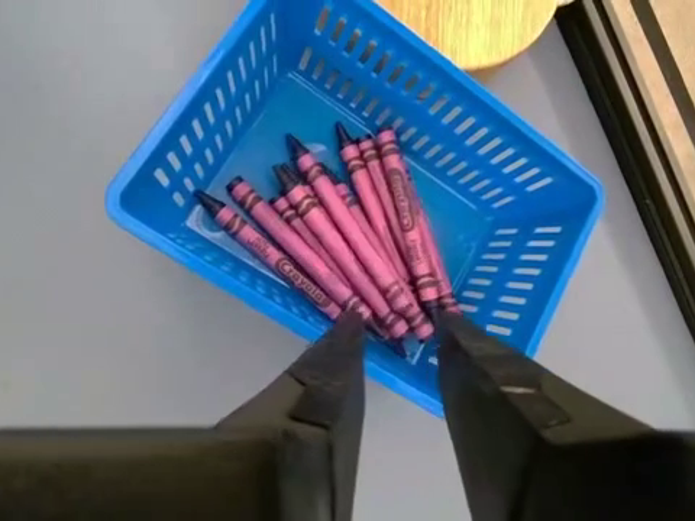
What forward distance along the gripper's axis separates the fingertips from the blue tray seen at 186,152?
Approx. 7 centimeters.

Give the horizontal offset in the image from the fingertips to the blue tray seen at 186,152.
Left 7 centimeters.

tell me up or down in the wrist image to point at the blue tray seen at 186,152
Up.

